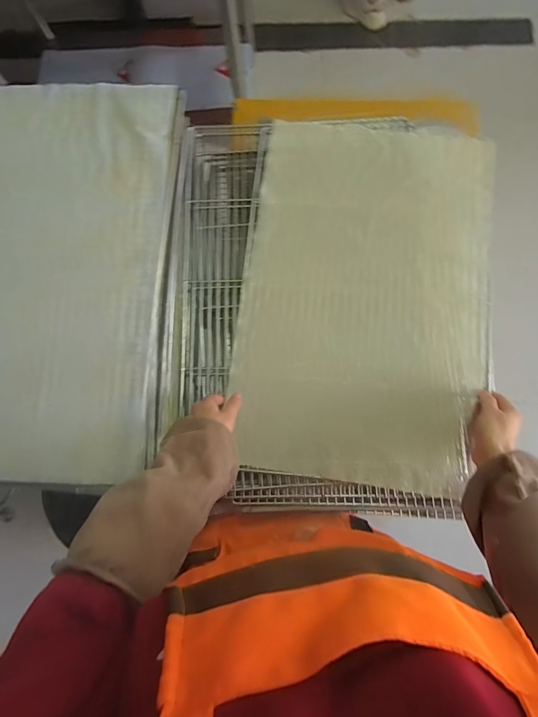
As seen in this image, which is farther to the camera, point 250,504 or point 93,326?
point 250,504

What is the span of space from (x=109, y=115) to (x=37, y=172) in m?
0.138

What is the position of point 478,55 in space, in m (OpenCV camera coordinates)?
(0.868, -1.255, 1.620)

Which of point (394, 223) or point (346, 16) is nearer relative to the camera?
point (394, 223)

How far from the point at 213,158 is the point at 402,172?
337 mm

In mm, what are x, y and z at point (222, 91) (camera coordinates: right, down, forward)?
(-181, -1042, 1527)

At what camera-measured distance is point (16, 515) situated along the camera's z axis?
1.309m

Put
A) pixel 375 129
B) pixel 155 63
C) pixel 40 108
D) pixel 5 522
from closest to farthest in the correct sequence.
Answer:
pixel 40 108 → pixel 375 129 → pixel 5 522 → pixel 155 63

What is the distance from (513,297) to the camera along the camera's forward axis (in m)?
1.713

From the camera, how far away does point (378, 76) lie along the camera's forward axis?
172.3 cm

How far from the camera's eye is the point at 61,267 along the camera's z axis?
554 mm

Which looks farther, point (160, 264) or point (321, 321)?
point (321, 321)

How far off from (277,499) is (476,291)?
461 millimetres

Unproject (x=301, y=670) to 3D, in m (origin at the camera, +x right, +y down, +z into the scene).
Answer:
(0.017, 0.162, 0.203)

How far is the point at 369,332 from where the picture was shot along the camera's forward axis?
61.6 cm

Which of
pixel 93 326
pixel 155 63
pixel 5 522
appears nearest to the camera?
pixel 93 326

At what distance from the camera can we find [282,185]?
2.172 ft

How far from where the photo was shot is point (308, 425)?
60.2 centimetres

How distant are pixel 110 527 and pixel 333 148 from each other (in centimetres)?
65.3

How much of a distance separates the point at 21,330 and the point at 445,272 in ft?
2.088

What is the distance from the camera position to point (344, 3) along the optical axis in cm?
160.6

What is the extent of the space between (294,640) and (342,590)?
4.2cm

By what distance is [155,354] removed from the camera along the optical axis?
61.3 centimetres
